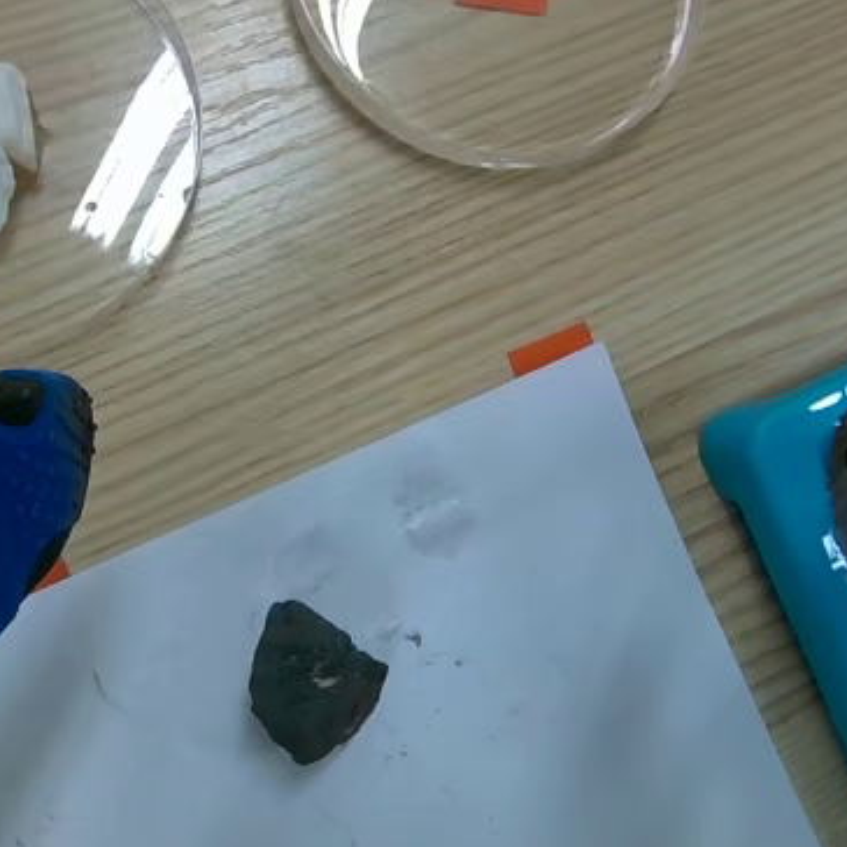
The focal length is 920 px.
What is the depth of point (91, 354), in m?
0.177
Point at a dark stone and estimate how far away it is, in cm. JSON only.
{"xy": [317, 680], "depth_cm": 16.3}
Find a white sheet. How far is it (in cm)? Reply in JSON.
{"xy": [585, 764], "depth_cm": 18.4}
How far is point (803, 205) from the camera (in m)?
0.209
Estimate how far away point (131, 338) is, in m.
0.179
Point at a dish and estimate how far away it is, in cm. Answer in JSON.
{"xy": [108, 180], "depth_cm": 18.2}
